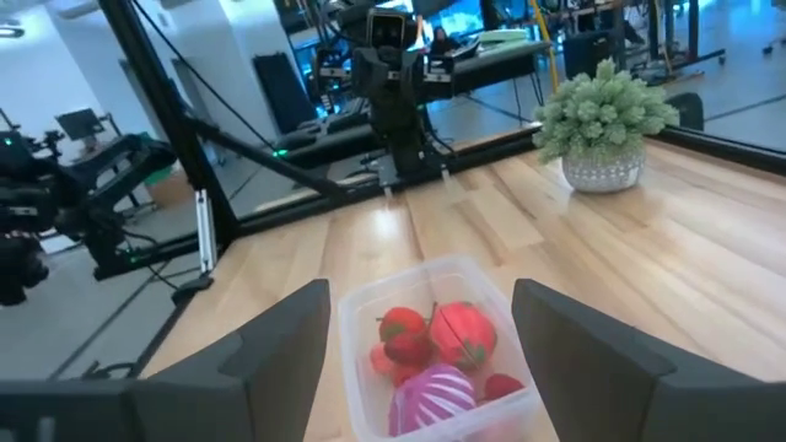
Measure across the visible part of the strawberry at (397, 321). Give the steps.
Physical size ≈ 3.6 cm
Opposite edges: (380, 326), (421, 316)
Apparent size = √((421 - 380)² + (326 - 316)²) = 42 px
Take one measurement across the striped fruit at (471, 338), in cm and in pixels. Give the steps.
Physical size ≈ 4.7 cm
Opposite edges: (432, 323), (494, 347)
Apparent size = √((494 - 432)² + (347 - 323)²) = 66 px
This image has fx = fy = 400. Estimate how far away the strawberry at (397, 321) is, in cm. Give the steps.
Distance from the camera = focal length × physical size / apparent size = 400 × 3.6 / 42 = 34.3 cm
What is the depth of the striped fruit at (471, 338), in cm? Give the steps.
Distance from the camera = focal length × physical size / apparent size = 400 × 4.7 / 66 = 28.5 cm
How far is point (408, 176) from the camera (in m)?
0.716
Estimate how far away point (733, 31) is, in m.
4.121
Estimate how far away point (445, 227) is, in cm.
53.9
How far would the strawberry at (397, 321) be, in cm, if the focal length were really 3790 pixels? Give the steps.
Distance from the camera = focal length × physical size / apparent size = 3790 × 3.6 / 42 = 324.9 cm
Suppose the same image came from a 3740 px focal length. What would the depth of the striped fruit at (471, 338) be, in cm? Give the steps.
Distance from the camera = focal length × physical size / apparent size = 3740 × 4.7 / 66 = 266.3 cm
